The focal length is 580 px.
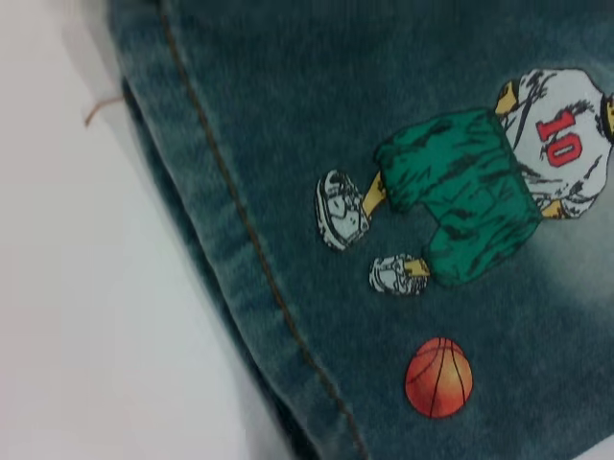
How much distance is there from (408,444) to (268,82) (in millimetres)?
126

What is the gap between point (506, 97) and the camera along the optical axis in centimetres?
22.5

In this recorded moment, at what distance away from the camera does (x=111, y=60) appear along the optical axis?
16.5cm

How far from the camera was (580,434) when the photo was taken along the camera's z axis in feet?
0.736

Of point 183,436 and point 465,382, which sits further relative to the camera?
point 465,382

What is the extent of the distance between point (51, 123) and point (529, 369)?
181 mm

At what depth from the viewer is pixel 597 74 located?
248 mm

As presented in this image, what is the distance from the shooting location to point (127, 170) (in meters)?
0.165

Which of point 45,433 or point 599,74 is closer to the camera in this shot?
point 45,433

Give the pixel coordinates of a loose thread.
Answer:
(94, 112)

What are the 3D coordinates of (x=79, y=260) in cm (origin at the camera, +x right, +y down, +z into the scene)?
(-6.0, 0.7, 15.9)

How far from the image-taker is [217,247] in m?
0.172

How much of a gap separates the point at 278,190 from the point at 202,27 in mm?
52

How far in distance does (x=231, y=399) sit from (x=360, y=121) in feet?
0.321

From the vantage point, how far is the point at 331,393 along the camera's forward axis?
0.185 metres

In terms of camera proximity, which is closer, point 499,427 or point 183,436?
point 183,436

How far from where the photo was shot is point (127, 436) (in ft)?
0.527

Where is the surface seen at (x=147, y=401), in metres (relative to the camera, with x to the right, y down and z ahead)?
(-0.043, 0.047, 0.163)
